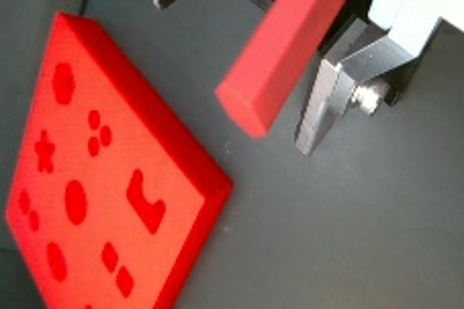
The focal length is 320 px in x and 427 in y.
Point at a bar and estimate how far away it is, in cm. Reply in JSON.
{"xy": [285, 39], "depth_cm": 16.2}
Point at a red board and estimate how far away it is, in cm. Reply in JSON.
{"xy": [101, 193], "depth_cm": 31.6}
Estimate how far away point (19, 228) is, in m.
0.403
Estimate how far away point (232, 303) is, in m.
0.299
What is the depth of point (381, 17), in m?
0.092
